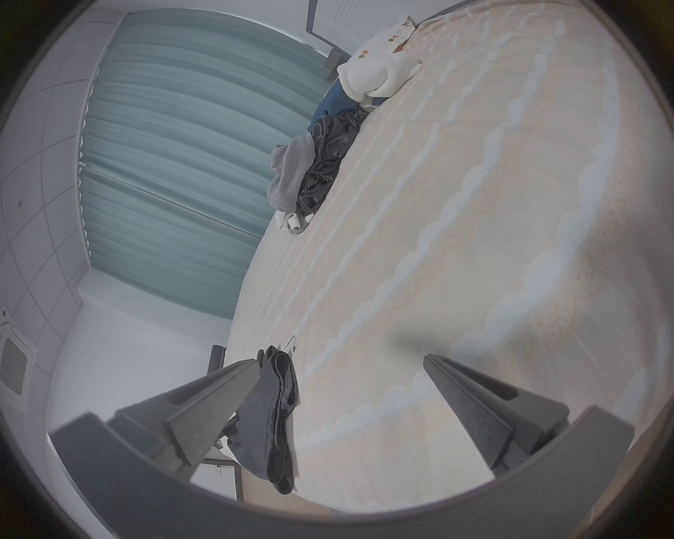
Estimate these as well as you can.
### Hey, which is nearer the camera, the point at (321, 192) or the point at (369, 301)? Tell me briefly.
The point at (369, 301) is closer to the camera.

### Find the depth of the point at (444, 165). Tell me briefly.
Maybe 13.0 cm.

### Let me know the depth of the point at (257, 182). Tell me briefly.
It's 145.2 cm away.

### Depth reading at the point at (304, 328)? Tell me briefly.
Its depth is about 24.9 cm.

